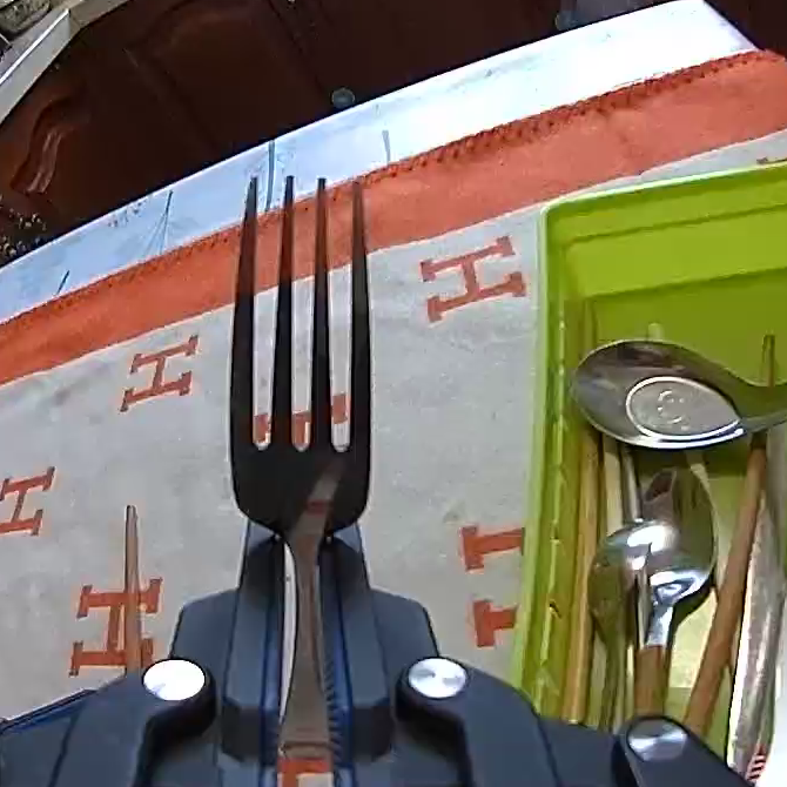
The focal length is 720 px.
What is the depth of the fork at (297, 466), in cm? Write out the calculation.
Real span ≈ 2.3 cm
Edges: (231, 466), (369, 466)
Span in the image = 369 - 231 = 138 px
Distance from the camera = focal length · real span / span in the image = 720 · 2.3 / 138 = 12.0 cm
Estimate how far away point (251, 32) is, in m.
1.001
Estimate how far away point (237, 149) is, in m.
1.150
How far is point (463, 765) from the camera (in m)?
0.067
